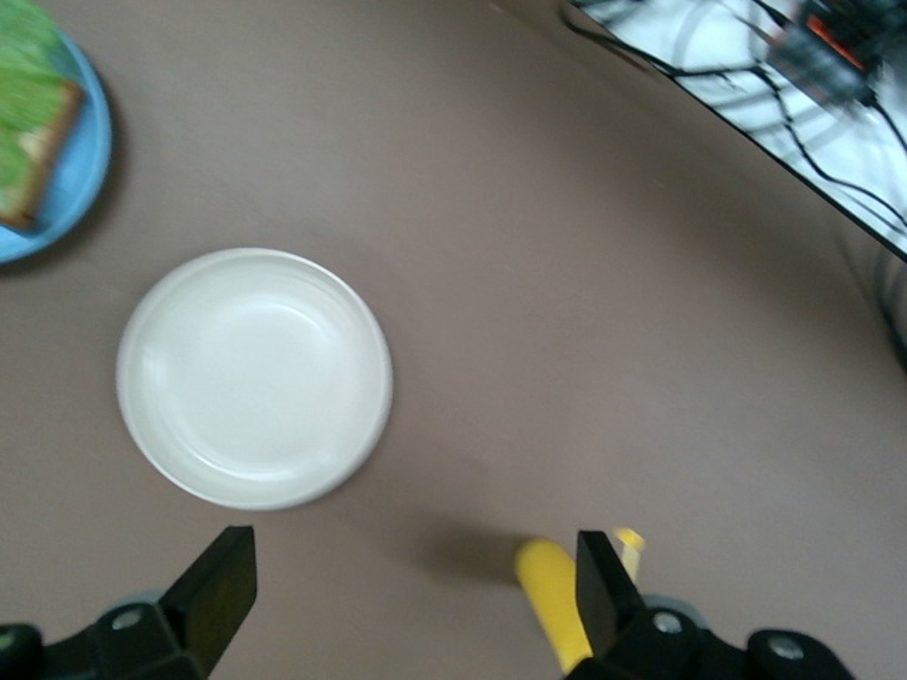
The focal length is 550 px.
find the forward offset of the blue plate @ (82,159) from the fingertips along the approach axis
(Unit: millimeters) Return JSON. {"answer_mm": 270}
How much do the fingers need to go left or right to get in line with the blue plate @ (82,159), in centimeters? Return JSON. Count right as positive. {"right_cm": -26.9}
